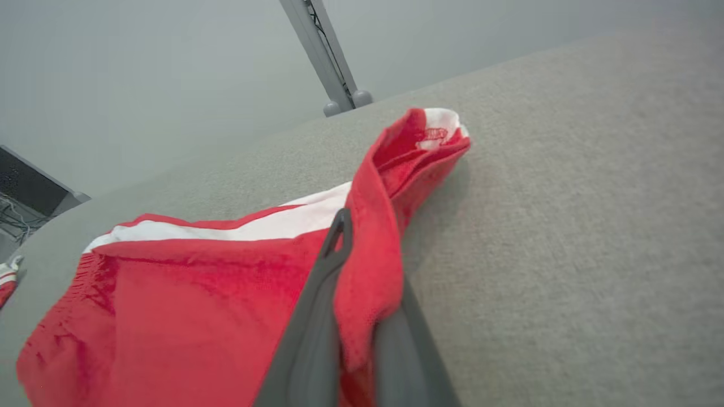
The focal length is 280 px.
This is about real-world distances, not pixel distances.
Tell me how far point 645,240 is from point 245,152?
1.140 feet

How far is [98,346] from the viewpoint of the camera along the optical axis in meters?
0.161

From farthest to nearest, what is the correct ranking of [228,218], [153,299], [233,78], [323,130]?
[233,78] > [323,130] > [228,218] > [153,299]

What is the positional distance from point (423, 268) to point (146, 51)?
0.667 meters

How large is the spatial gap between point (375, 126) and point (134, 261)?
0.221 meters

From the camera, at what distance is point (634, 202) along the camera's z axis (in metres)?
0.132

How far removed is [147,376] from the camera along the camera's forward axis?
142 mm

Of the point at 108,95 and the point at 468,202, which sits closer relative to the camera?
the point at 468,202

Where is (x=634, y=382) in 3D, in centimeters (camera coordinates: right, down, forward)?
(10.1, 6.7, 9.3)

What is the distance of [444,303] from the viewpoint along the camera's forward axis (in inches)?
5.28

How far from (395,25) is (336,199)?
424mm

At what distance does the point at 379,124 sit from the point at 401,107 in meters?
0.032

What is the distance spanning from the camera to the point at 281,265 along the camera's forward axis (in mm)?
162

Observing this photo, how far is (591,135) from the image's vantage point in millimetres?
166

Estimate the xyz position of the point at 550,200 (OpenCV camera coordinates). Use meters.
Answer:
(0.104, 0.000, 0.148)

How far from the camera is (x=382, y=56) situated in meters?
0.513

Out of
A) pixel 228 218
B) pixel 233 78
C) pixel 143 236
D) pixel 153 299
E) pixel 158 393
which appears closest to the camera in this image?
pixel 158 393

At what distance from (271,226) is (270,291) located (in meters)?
0.047

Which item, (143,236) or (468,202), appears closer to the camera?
(468,202)

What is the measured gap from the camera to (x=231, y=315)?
0.154 m

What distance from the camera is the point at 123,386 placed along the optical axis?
5.61 inches

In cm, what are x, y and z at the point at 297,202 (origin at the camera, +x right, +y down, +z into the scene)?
(-4.8, 0.2, 21.3)

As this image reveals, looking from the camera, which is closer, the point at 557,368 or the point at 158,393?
the point at 557,368
